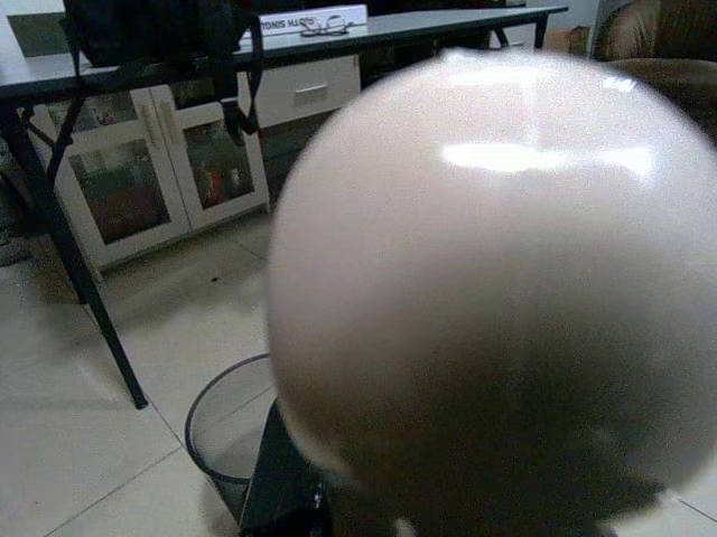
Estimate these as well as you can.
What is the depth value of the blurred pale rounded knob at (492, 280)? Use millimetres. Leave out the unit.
55
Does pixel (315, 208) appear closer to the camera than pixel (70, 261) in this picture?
yes
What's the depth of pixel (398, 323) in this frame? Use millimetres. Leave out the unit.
58
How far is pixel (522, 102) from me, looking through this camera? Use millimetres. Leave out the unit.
63
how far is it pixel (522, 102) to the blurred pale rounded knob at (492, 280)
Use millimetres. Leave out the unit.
27
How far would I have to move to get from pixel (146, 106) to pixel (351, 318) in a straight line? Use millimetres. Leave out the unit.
1459
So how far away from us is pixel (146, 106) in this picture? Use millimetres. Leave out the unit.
1301
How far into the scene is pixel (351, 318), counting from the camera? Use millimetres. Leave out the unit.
61
